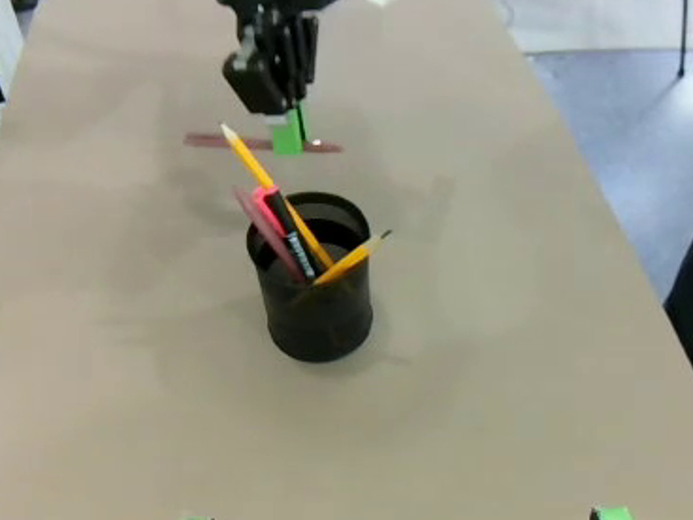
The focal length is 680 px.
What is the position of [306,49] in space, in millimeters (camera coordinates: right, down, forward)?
(-32, -159, 502)

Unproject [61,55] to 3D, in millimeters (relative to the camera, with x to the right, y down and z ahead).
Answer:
(-360, -264, 794)

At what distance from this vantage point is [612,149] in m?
2.04

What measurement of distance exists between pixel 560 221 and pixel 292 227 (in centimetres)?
25.5

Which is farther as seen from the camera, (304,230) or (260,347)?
(260,347)

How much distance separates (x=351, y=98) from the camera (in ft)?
2.29

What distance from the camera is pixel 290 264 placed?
1.559ft

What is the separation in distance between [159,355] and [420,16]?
1.701 ft

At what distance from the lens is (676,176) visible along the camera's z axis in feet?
6.42

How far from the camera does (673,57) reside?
2.36m

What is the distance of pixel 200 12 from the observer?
0.83 metres

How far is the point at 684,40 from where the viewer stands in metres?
2.25

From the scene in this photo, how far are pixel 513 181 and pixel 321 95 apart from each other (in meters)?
0.22

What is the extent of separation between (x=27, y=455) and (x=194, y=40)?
1.706ft

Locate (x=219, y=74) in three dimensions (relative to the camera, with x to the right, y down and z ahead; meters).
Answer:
(-0.142, -0.208, 0.739)

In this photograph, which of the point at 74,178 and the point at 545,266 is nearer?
the point at 545,266

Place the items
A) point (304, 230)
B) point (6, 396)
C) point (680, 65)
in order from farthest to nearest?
point (680, 65) → point (6, 396) → point (304, 230)

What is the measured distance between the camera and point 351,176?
62.9cm

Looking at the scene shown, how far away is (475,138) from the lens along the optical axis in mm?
655

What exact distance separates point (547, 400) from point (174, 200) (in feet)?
1.22

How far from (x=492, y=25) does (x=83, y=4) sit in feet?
1.80

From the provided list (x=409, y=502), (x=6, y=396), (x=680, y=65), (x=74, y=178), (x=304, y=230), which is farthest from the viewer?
(x=680, y=65)

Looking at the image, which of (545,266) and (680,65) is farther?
(680,65)
